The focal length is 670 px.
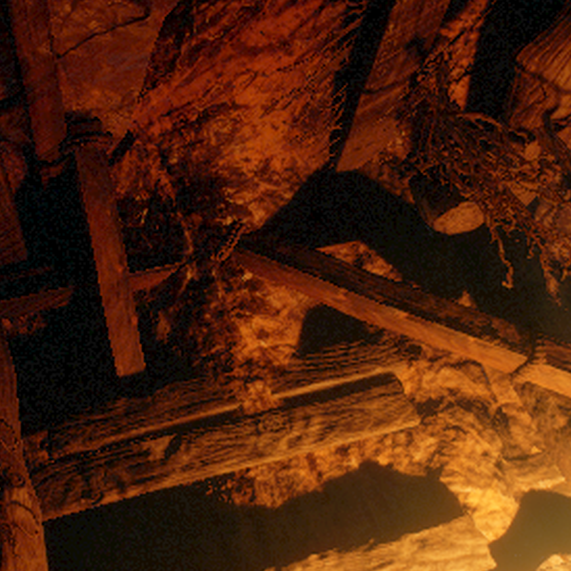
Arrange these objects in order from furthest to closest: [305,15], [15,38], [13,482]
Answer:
[305,15] → [13,482] → [15,38]

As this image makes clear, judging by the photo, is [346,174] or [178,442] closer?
[178,442]

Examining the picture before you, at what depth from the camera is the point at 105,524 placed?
324cm

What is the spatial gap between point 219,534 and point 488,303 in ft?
5.86

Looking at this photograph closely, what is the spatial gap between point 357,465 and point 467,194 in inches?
56.6

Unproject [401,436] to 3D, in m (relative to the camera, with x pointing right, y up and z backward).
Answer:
(0.56, -0.78, -3.58)

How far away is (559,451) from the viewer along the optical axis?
3.39 metres

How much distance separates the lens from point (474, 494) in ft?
11.3

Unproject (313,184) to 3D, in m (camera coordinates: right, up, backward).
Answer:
(0.13, 0.55, -3.77)

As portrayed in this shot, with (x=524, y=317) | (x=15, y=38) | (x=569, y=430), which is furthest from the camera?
(x=524, y=317)

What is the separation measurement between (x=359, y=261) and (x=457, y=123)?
36.9 inches

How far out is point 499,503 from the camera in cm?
349

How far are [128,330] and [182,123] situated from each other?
1.05 meters

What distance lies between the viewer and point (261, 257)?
338cm

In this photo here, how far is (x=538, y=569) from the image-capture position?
3.54m

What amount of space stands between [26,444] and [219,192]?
1.66 meters

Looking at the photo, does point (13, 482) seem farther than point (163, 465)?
No

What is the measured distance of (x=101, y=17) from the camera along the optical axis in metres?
2.67

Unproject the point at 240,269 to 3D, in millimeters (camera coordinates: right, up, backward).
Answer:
(-250, 77, -3464)

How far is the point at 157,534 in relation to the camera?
326 cm

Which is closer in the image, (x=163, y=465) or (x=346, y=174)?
(x=163, y=465)

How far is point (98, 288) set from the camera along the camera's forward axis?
3.18m

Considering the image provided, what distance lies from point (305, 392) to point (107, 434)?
3.40ft
